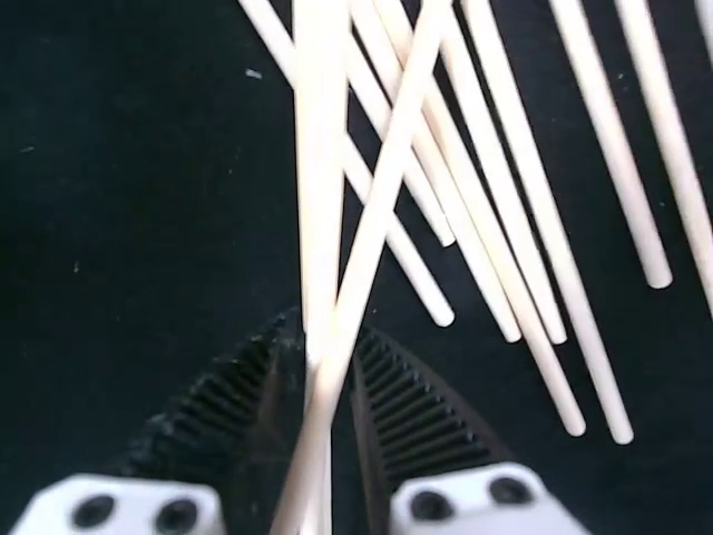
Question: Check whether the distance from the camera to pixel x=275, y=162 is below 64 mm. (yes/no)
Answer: no

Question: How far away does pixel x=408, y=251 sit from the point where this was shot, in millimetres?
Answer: approx. 138 mm

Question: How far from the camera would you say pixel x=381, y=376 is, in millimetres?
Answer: approx. 111 mm

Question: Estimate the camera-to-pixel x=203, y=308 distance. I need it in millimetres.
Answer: approx. 144 mm

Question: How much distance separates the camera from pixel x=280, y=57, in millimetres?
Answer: approx. 123 mm

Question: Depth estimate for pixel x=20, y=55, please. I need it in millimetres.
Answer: approx. 122 mm

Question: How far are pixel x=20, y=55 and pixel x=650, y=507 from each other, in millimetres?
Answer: approx. 231 mm

